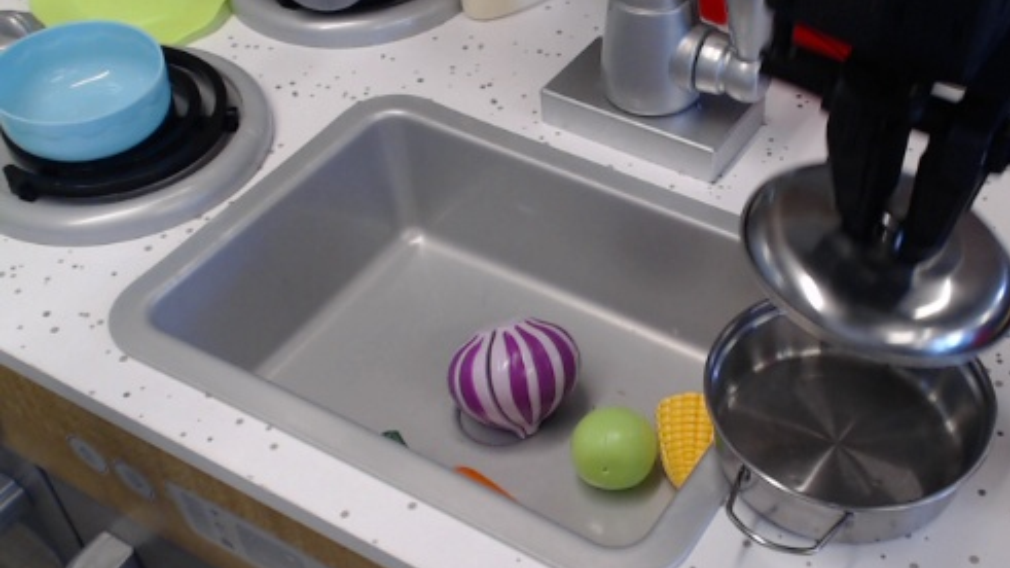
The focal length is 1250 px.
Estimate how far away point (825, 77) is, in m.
0.364
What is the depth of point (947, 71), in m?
0.331
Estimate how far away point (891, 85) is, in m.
0.360
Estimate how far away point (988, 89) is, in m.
0.331
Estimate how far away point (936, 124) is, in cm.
35.3
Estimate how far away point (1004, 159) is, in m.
0.347
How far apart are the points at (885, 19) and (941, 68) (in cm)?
2.0
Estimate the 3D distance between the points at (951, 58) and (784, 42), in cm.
5.7
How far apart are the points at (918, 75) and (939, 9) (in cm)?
2.0
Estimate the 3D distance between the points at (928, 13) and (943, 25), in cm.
0.5
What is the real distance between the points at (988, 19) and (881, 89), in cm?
4.5
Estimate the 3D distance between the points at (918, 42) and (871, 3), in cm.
3.2
